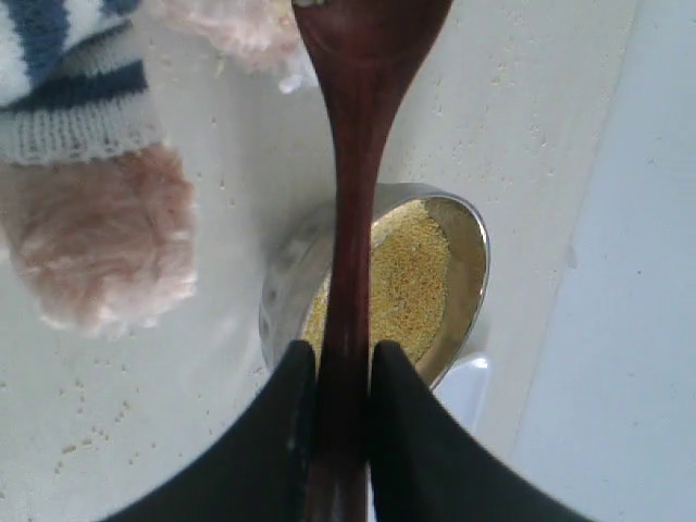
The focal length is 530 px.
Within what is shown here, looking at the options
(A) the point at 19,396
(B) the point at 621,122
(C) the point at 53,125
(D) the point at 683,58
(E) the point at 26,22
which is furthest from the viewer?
(B) the point at 621,122

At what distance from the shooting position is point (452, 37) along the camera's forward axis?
31.6 cm

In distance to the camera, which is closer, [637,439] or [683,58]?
[683,58]

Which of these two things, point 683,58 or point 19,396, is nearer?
point 19,396

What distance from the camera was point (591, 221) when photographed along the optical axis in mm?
513

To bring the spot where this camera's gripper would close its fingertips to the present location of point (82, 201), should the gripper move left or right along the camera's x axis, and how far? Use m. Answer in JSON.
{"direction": "left", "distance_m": 0.061}

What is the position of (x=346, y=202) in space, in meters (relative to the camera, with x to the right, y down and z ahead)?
(0.000, -0.007, 0.114)

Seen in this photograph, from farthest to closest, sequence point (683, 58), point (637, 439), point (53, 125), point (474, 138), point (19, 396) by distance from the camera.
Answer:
point (637, 439) → point (683, 58) → point (474, 138) → point (19, 396) → point (53, 125)

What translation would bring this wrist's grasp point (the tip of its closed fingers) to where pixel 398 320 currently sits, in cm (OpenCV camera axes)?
(3.2, 1.6, 19.2)

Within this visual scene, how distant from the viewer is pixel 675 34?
0.43 m

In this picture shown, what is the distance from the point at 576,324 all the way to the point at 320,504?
0.51 m

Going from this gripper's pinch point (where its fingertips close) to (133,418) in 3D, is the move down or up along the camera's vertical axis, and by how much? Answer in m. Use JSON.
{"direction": "down", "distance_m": 0.057}

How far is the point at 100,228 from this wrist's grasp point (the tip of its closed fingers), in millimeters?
67

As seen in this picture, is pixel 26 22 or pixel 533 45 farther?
pixel 533 45

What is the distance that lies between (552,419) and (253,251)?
0.46m

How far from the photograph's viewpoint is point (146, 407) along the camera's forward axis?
0.27m

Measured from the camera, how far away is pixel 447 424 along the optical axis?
8.4 centimetres

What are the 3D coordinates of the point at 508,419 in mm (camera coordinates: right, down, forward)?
(178, 198, 590)

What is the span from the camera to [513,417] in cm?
59.8

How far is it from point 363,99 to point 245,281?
0.594 ft

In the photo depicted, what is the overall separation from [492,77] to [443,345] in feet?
0.58

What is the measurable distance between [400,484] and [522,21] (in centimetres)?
34.7

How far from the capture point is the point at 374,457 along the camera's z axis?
10.4cm

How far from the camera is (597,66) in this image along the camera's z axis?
17.40 inches

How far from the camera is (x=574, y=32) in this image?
40.1cm

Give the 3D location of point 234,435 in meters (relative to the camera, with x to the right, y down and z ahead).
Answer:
(-0.016, 0.029, 0.079)

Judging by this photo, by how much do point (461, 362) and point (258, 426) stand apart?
1.309 ft
